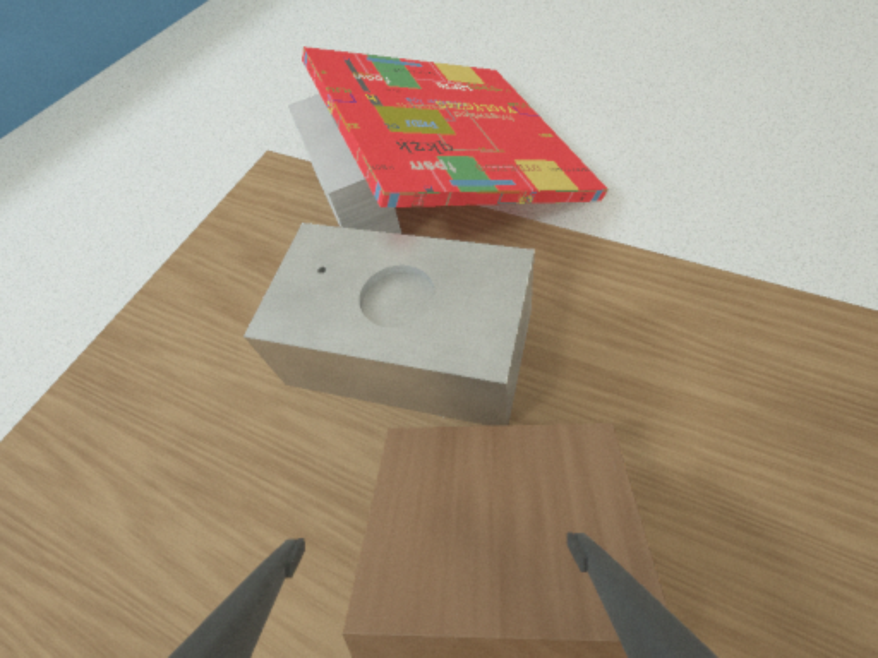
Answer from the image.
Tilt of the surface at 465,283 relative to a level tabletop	0°
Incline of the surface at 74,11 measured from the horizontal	90°
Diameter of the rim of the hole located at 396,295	42 mm
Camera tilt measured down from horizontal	57°
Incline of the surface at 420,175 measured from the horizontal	25°
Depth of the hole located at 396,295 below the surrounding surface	6 mm
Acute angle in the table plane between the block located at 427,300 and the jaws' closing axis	16°
